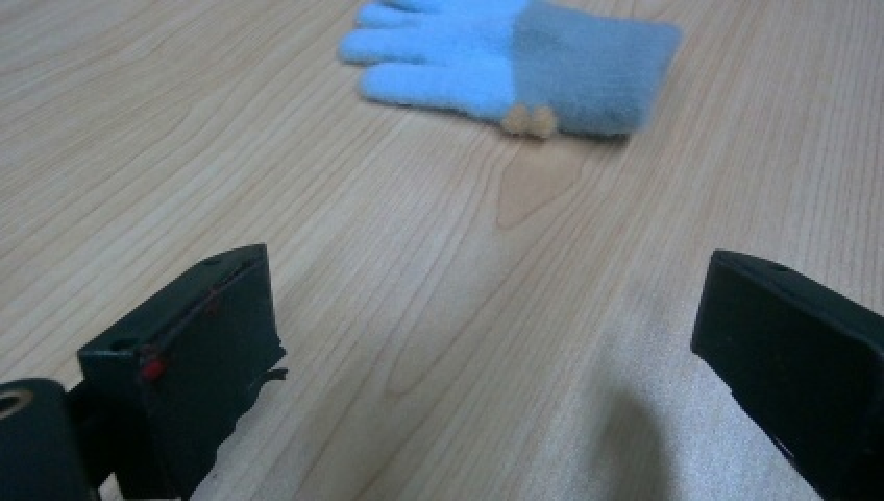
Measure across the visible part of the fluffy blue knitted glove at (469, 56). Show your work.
Real span ≈ 12.4 cm
Endpoints: (349, 34), (658, 91)
Span in the image = √((658 - 349)² + (91 - 34)²) = 314 px
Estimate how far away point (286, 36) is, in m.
0.203
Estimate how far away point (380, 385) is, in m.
0.111
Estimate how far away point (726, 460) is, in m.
0.099
